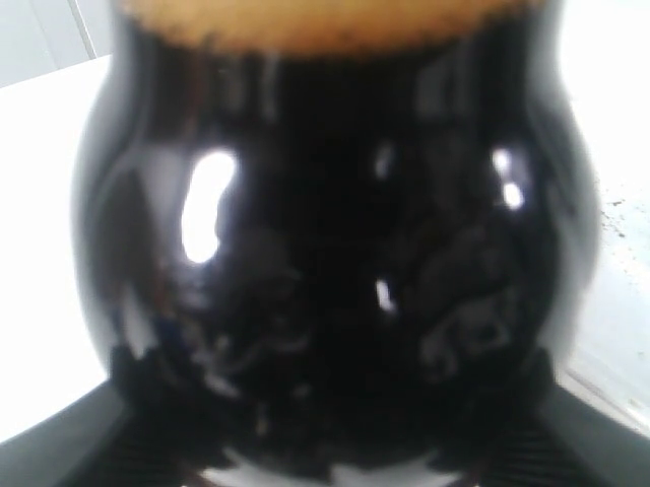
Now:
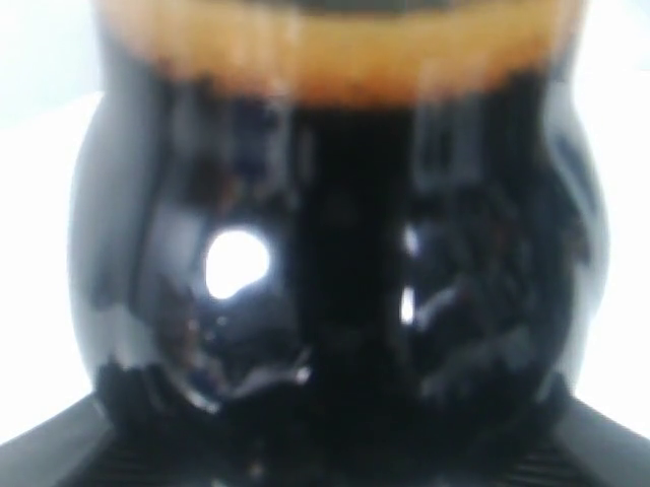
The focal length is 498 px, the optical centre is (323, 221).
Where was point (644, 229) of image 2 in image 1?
out of view
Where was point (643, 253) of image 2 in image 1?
out of view
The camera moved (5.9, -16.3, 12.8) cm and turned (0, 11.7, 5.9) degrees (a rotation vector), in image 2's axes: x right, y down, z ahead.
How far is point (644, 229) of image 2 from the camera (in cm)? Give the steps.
Same point in image 1: out of view, so can't triangulate
Depth by eye: about 35.1 cm
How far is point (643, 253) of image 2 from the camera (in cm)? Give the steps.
Same point in image 1: out of view, so can't triangulate
Depth by eye: about 33.7 cm
